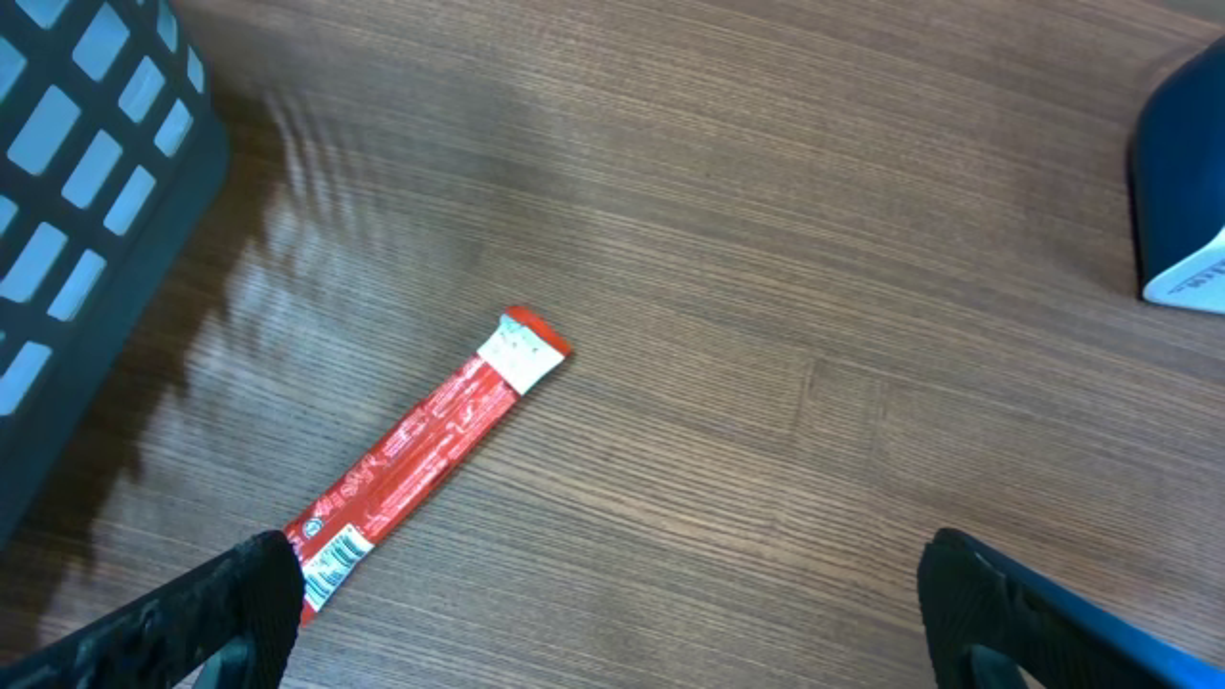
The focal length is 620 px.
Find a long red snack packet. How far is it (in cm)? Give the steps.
Pixel: (347, 523)
Endpoints: (386, 435), (438, 485)
Apparent size = √((438 - 386)² + (485 - 435)²) = 72 px
True size ≈ 3.0 cm
Depth = focal length · true size / apparent size = 620 · 3.0 / 72 = 25.8 cm
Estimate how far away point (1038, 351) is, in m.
0.298
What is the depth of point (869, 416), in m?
0.283
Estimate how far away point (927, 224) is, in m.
0.314
